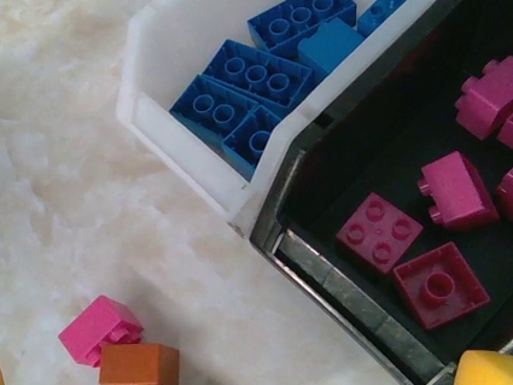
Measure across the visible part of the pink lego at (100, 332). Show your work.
Physical size: about 3.7 cm
Endpoints: (70, 355), (129, 311)
Size in pixels = sqrt((129 - 70)^2 + (355 - 311)^2) = 74 px
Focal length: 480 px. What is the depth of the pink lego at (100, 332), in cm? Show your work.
Distance from the camera = focal length * physical size / size in pixels = 480 * 3.7 / 74 = 24.0 cm
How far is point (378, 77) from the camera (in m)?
0.211
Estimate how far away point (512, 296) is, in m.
0.231
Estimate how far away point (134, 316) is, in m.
0.271
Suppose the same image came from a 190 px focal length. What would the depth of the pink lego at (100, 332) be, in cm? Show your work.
Distance from the camera = focal length * physical size / size in pixels = 190 * 3.7 / 74 = 9.5 cm
